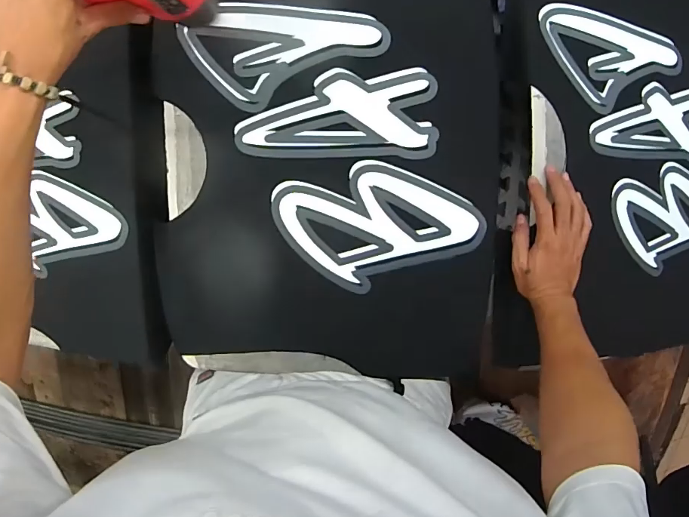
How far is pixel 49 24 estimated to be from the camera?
246 mm

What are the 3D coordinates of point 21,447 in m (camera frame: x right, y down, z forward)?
(-0.208, 0.141, 0.243)

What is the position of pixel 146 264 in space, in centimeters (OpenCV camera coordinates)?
(-25.7, 1.2, 57.0)

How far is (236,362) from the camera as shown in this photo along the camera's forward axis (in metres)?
0.600

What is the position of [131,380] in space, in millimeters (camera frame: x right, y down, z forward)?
(-703, 440, 1438)

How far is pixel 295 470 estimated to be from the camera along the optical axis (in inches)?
12.79

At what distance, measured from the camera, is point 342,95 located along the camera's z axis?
0.514m

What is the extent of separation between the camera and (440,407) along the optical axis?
23.74 inches

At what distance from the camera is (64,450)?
1.546m

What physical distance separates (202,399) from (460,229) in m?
0.386

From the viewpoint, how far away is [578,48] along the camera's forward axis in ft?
1.638

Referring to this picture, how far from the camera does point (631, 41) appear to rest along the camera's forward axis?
50.3 cm

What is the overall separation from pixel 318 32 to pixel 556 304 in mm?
423

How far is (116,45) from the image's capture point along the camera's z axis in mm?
483
